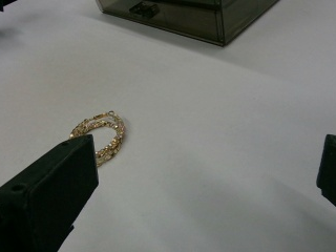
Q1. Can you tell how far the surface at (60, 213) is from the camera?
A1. About 6.9 centimetres

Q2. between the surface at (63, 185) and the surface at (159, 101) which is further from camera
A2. The surface at (159, 101)

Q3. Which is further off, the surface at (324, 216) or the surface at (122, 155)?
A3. The surface at (122, 155)

